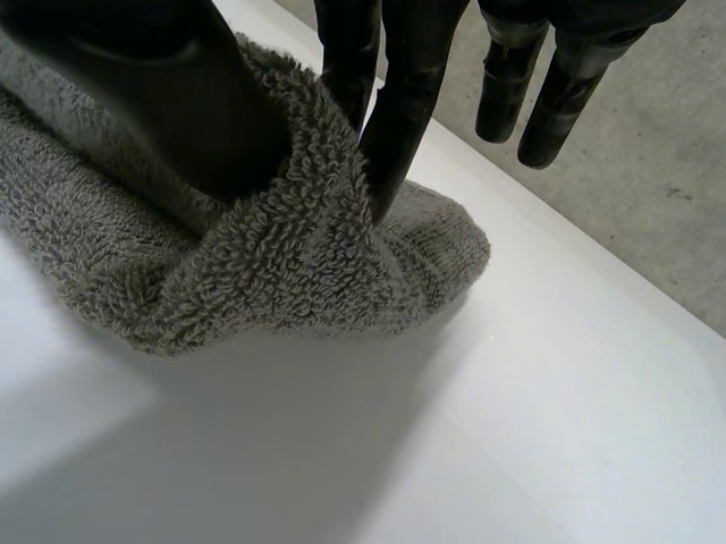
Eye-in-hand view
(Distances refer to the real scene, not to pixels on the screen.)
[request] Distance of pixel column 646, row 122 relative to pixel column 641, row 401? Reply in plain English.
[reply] The real-world distance between pixel column 641, row 401 and pixel column 646, row 122 is approximately 0.411m.
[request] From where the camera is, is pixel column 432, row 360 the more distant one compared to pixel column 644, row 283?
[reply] No.
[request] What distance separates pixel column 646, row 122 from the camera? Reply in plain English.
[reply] Relative to the camera, pixel column 646, row 122 sits at a depth of 0.569m.
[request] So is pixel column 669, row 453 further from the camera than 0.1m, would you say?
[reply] Yes.
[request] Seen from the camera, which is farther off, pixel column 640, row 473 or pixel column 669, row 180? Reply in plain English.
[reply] Of the two, pixel column 640, row 473 and pixel column 669, row 180, the farther is pixel column 669, row 180.
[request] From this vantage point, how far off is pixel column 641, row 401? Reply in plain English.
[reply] The distance from the camera to pixel column 641, row 401 is 0.321m.
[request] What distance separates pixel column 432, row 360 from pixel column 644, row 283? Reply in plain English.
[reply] Pixel column 432, row 360 and pixel column 644, row 283 sit about 0.462m from each other.
